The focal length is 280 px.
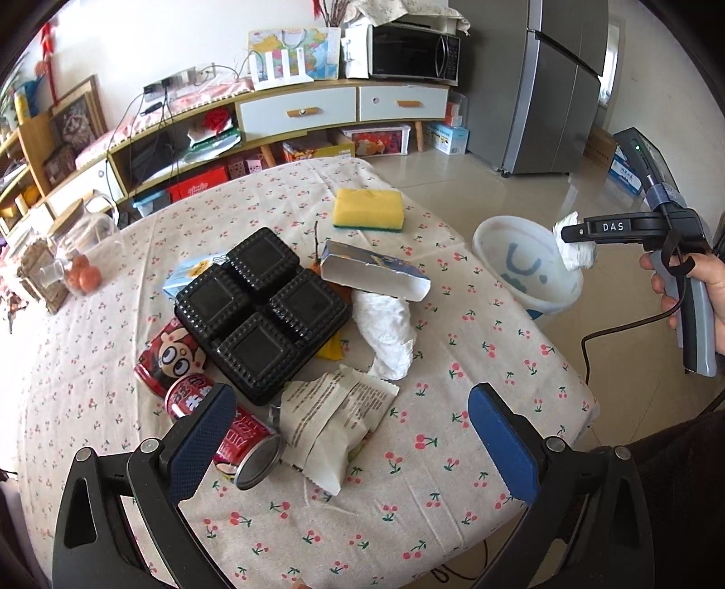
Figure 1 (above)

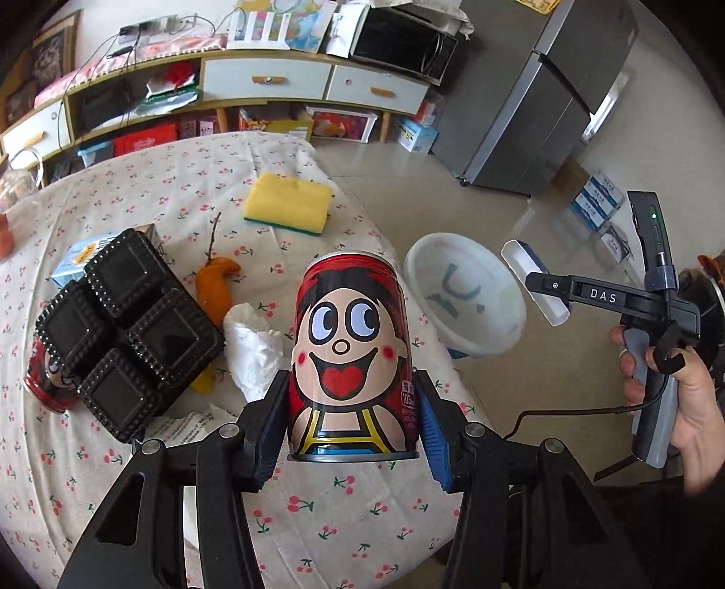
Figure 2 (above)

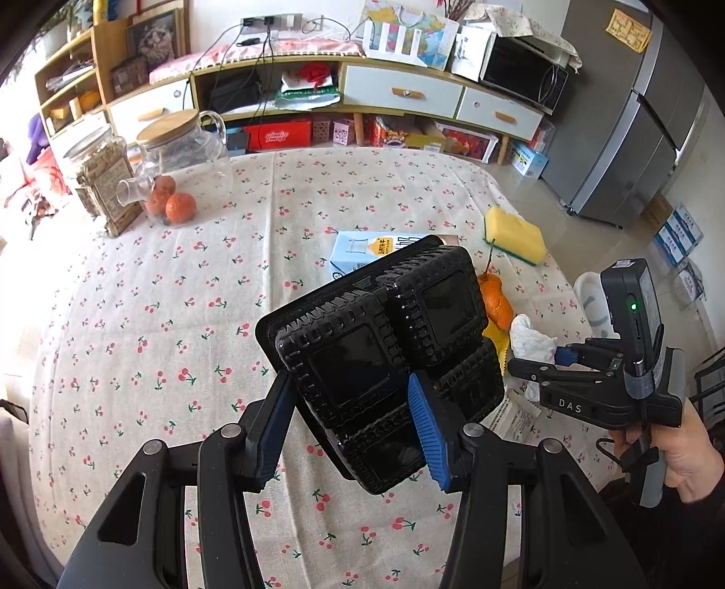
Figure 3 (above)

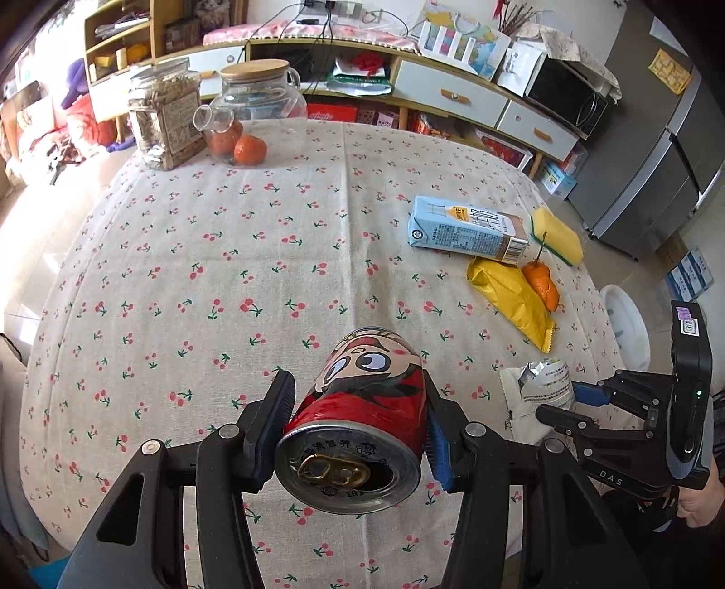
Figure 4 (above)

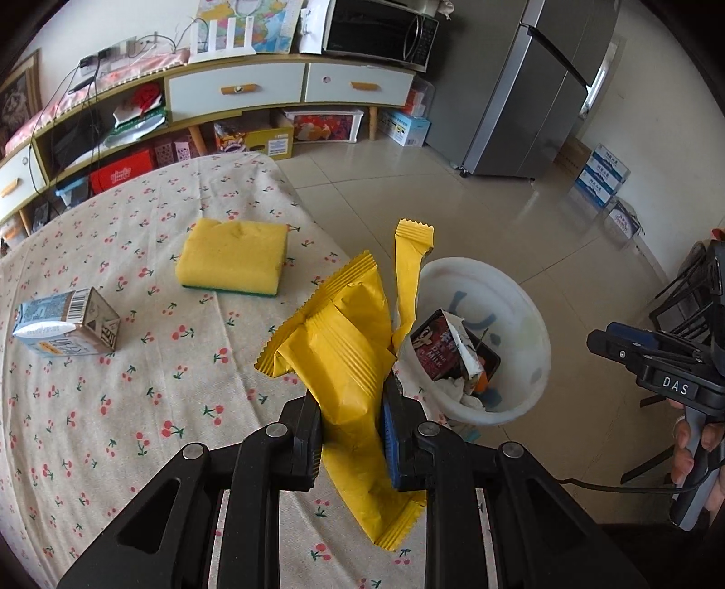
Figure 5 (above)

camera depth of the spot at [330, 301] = 11.4 cm.
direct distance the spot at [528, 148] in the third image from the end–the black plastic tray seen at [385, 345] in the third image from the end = 160.1 cm.
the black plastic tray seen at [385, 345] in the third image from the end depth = 11.2 cm.
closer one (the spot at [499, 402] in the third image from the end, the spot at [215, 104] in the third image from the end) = The spot at [499, 402] in the third image from the end.
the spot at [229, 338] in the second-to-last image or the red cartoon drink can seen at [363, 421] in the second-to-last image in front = The red cartoon drink can seen at [363, 421] in the second-to-last image.
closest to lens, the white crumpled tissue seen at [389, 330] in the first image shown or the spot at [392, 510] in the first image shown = The spot at [392, 510] in the first image shown.
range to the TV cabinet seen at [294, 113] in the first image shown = 86.1 cm.
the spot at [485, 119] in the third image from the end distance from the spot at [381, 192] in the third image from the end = 102.4 cm.
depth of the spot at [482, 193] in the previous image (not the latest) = 35.4 cm.
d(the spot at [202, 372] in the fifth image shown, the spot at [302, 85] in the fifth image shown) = 101.4 cm.
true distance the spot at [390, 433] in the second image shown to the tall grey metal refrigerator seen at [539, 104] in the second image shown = 150.4 cm.
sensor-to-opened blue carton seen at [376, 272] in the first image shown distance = 22.1 cm.
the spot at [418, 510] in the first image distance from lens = 15.3 cm.
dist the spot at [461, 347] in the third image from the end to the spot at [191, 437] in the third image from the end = 20.3 cm.
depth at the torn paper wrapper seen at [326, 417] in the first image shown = 18.3 cm.
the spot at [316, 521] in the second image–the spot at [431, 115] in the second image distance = 156.3 cm.
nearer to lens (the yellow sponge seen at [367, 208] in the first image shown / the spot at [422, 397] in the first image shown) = The spot at [422, 397] in the first image shown.
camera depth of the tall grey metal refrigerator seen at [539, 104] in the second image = 82.5 cm.
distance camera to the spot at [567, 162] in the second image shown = 194.3 cm.
